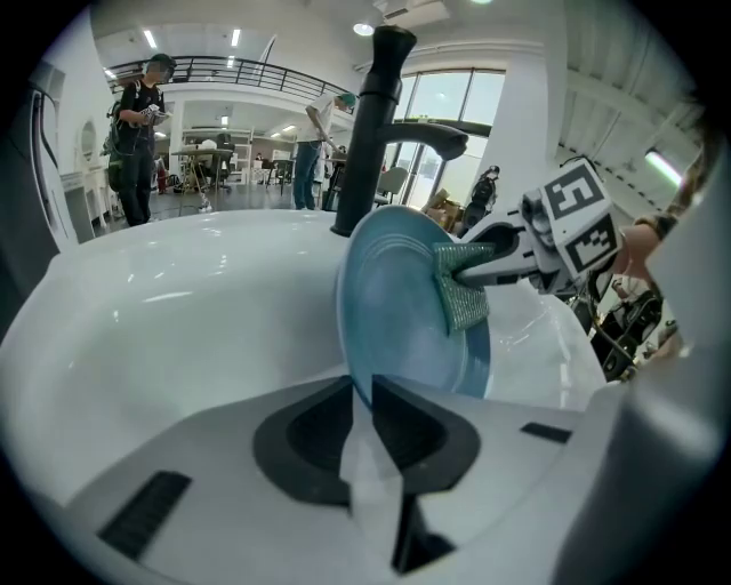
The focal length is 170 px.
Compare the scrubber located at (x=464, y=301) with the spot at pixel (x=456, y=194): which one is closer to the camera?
the scrubber located at (x=464, y=301)
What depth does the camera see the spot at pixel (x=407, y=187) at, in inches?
~154.1 inches
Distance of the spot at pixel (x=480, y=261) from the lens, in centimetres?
~19.2 centimetres
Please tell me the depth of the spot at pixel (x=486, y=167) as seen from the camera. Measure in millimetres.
~2294 millimetres
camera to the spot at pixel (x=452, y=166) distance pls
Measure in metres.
~2.972 metres
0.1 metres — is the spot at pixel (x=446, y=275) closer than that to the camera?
no
